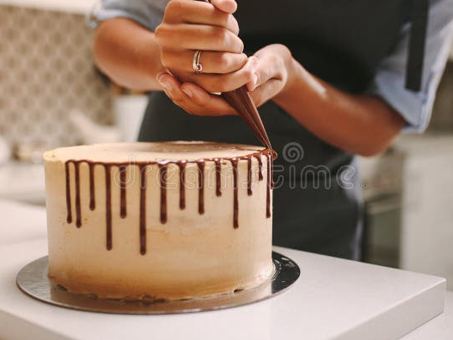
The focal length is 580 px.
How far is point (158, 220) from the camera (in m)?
0.710
